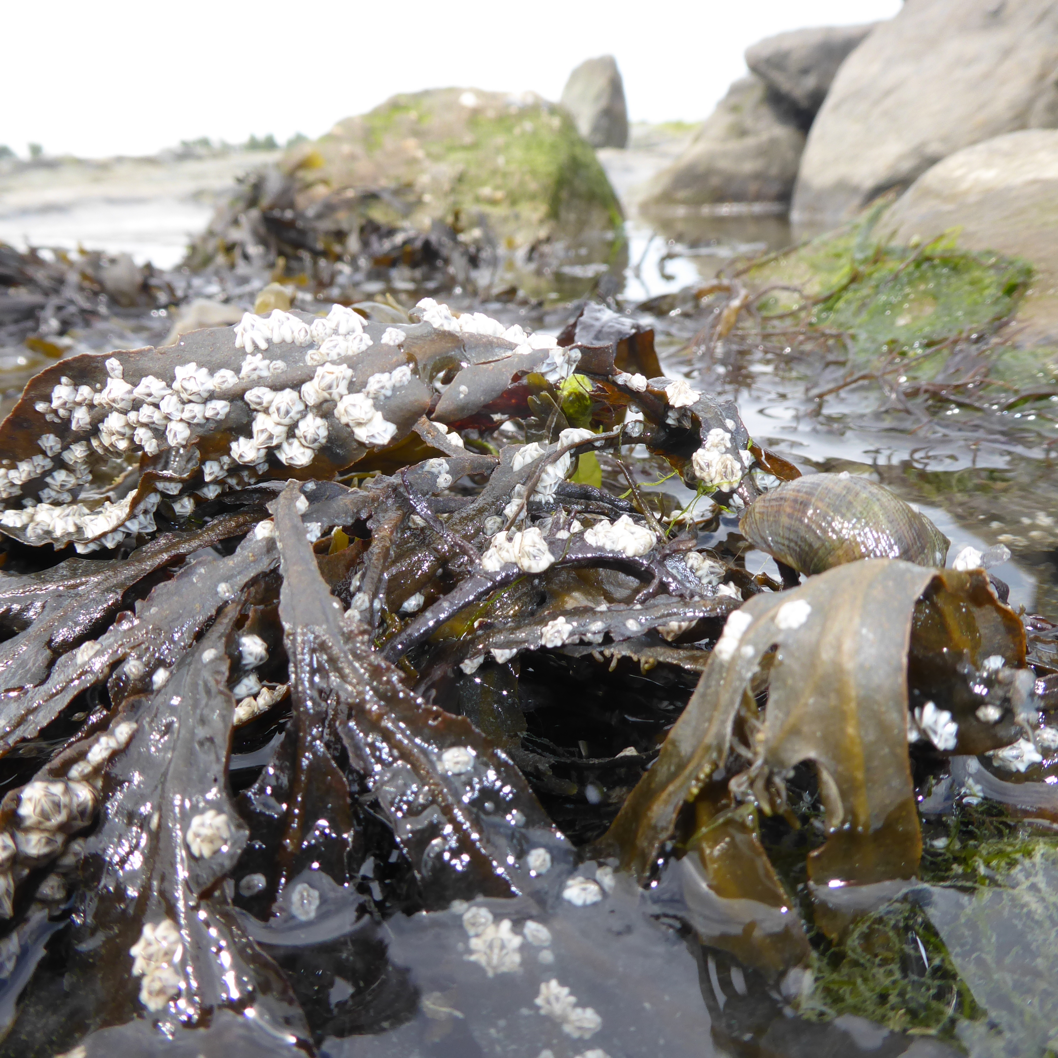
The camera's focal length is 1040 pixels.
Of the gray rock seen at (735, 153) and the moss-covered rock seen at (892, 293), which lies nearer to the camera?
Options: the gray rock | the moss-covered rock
the moss-covered rock
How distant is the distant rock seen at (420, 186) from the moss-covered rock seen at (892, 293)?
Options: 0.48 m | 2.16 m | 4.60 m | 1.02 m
1.02 m
